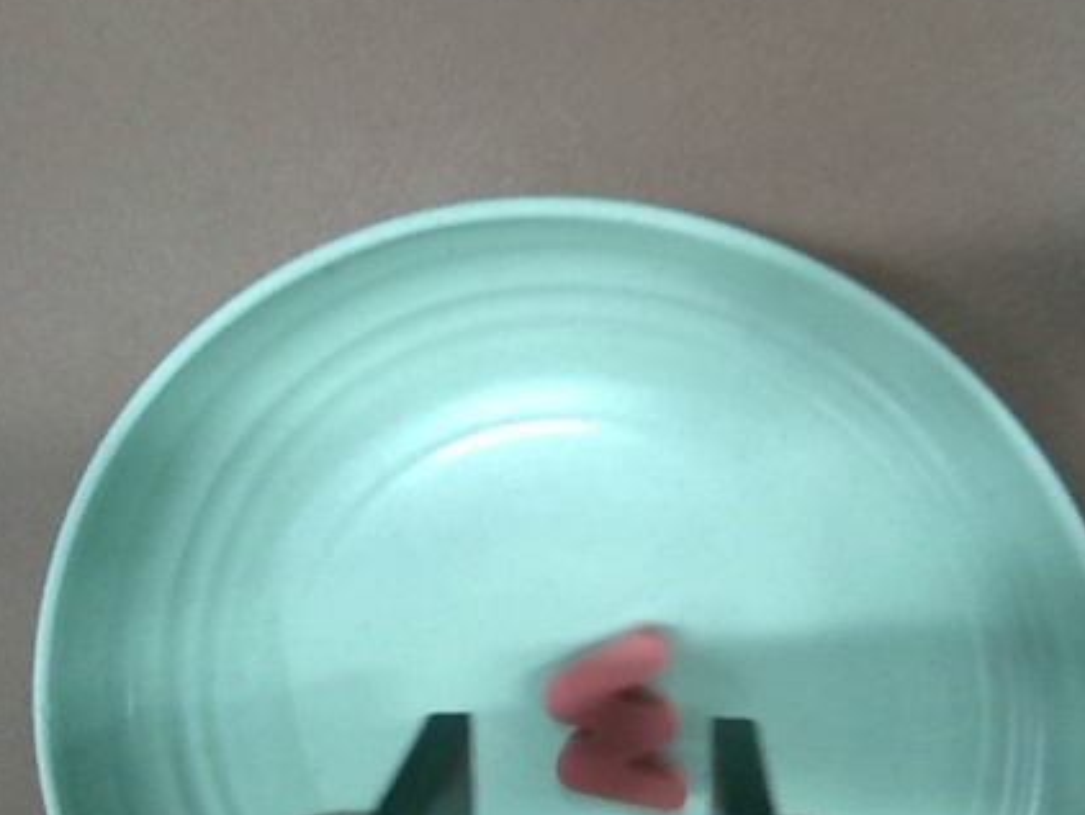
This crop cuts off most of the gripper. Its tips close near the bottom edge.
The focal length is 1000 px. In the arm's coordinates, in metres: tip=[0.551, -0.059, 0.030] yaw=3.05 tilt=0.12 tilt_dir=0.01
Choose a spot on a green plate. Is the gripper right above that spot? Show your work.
Green plate: pixel (497, 433)
Going straight down, the gripper lands at: (611, 739)
Offset right in the picture ≈ -0.021 m
Offset up in the picture ≈ 0.058 m
Picture right, in the arm's axes = (cos(yaw), sin(yaw)) = (cos(3.05), sin(3.05)) = (-0.996, 0.091)
Picture up, in the arm's axes = (-sin(yaw), cos(yaw)) = (-0.091, -0.996)
Move = offset right × picture right + offset up × picture up = -0.021 × (-0.996, 0.091) + 0.058 × (-0.091, -0.996) = (0.016, -0.060) m
Goal = tip + move = (0.551, -0.059) + (0.016, -0.060) = (0.567, -0.119) m
Distance to move = √(0.016² + (-0.060)²) = 0.062 m
Lined up (within 0.02 m)? 0.062 ≥ 0.02, so no
